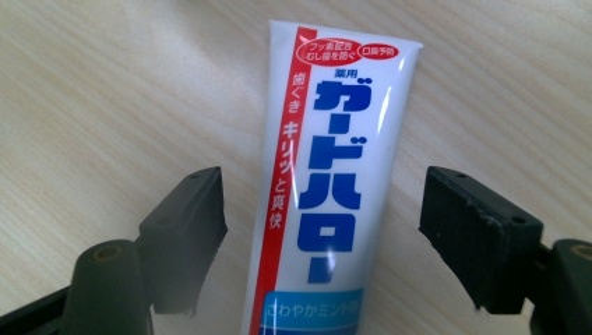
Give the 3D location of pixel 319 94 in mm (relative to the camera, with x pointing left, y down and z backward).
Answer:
(-9, -26, -110)

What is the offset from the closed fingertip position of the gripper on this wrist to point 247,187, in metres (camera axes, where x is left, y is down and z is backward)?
(0.029, 0.002, -0.016)

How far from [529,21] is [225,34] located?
0.436ft

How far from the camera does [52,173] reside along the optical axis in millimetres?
128

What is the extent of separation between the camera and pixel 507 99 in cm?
13.1

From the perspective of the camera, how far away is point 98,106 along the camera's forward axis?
129 mm

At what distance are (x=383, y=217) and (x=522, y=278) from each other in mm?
64

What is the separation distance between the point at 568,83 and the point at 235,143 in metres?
0.147

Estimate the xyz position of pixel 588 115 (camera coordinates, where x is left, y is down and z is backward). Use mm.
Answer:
(-127, -23, -131)

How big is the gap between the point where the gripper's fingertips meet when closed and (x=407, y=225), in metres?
0.046

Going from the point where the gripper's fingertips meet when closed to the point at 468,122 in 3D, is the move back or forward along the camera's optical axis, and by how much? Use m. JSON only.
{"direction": "forward", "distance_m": 0.018}

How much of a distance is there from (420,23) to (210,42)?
3.61 inches

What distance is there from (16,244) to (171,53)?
0.104m

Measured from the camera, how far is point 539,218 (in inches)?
5.13

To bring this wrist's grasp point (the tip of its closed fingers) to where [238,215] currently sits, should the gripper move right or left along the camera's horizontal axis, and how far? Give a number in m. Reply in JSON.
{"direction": "left", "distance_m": 0.033}

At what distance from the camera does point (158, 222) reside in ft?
0.216

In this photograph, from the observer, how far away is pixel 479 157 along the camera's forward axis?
13.0cm

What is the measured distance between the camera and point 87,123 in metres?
0.129

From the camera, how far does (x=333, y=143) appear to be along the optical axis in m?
0.107

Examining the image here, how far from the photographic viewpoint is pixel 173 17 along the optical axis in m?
0.130

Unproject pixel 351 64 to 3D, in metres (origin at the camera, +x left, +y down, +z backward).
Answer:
(-0.021, -0.038, -0.112)

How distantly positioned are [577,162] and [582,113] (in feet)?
0.070
